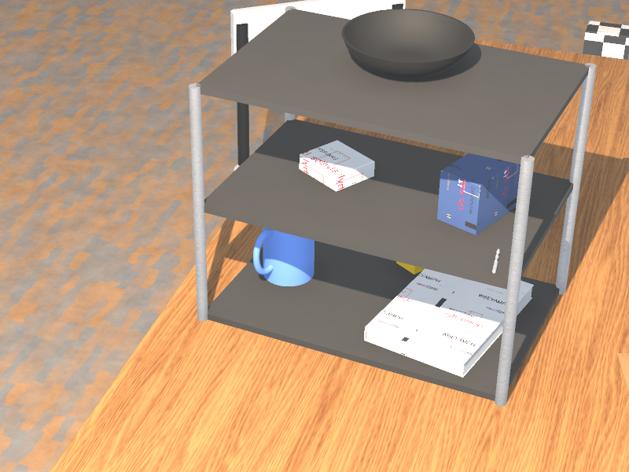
lens-to-book at (443, 320) distance ... 1.98 m
viewer distance to point (559, 282) ... 2.09 m
measured depth of the box at (336, 165) ... 1.98 m
the bowl at (407, 42) distance from lens ... 1.94 m
camera range gap point (495, 291) over point (534, 130) ... 0.31 m
camera-to-point (422, 271) distance ... 2.09 m
